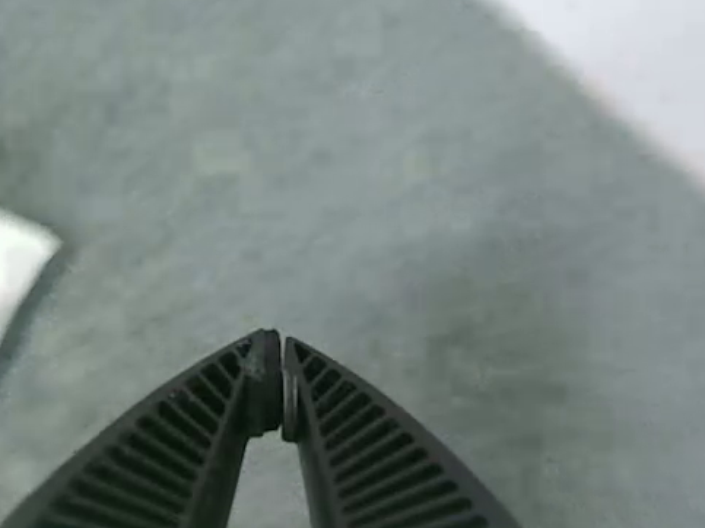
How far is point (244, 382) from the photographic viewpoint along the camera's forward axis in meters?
0.12

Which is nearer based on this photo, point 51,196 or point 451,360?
point 51,196

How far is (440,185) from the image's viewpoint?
31.0 cm

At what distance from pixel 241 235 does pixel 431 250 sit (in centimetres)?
8.8

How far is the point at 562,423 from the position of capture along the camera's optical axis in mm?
312

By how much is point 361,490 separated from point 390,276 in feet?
0.67

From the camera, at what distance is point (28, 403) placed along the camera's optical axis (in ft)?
0.80

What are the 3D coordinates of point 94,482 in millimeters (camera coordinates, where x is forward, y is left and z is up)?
(87, 34, -29)

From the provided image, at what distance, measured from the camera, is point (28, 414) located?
0.794 feet

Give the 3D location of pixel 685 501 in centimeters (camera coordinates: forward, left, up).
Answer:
(32.8, -15.9, -11.4)

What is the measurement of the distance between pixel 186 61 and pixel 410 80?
0.345ft

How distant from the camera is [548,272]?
321 mm

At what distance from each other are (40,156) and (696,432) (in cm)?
32.8

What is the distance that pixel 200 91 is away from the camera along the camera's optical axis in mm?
279

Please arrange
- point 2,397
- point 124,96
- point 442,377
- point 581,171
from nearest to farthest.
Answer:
point 2,397
point 124,96
point 442,377
point 581,171

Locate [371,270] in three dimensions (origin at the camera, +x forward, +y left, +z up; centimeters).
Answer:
(29.3, -0.8, -0.3)

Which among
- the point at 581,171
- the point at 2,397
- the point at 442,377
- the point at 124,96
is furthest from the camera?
the point at 581,171

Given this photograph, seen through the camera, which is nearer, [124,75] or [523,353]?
[124,75]

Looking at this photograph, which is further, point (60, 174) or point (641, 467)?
point (641, 467)

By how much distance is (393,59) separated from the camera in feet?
1.02

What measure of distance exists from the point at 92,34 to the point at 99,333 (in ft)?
0.41

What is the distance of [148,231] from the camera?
10.40 inches

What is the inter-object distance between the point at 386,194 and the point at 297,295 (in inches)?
2.47
